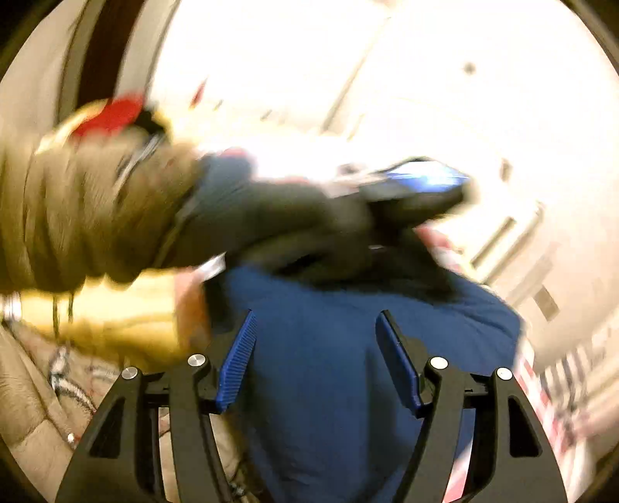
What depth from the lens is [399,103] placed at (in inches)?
51.57

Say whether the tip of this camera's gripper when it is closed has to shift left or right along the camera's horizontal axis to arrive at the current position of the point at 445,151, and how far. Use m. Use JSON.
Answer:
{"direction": "right", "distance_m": 0.753}

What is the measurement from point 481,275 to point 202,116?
1866 mm

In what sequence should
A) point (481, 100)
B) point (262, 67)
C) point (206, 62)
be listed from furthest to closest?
1. point (262, 67)
2. point (206, 62)
3. point (481, 100)

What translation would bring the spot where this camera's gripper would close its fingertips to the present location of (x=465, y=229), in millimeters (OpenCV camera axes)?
(795, -172, 918)

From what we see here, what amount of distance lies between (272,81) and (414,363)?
2020mm

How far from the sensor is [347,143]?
1718mm

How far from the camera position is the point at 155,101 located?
1.207m

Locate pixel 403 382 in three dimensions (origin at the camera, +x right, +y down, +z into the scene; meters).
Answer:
(0.032, 0.045, 0.072)

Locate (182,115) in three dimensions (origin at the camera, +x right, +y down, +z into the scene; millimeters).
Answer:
(-801, -860, 1125)

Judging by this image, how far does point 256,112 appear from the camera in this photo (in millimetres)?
1639

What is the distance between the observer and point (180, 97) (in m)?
1.274

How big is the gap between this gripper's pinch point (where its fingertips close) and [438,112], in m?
1.510

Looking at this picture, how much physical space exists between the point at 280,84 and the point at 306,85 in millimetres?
229

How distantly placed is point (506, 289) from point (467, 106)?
3.439 feet

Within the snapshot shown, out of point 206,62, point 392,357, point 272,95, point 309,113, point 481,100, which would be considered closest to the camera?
point 392,357

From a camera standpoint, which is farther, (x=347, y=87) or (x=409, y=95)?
(x=347, y=87)

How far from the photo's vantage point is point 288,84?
1.558m

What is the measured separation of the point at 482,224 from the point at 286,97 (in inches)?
66.79

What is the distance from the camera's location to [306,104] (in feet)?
5.768

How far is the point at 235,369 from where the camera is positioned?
0.078m

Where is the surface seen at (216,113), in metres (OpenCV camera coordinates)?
(-0.688, -1.017, 1.392)

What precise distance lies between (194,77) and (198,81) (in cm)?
4.5

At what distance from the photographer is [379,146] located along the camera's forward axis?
1.494 metres

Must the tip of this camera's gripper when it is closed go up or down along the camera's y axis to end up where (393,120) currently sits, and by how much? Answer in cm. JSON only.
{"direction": "up", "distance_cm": 95.2}

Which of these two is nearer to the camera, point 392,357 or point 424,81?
point 392,357

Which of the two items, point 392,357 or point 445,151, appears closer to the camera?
point 392,357
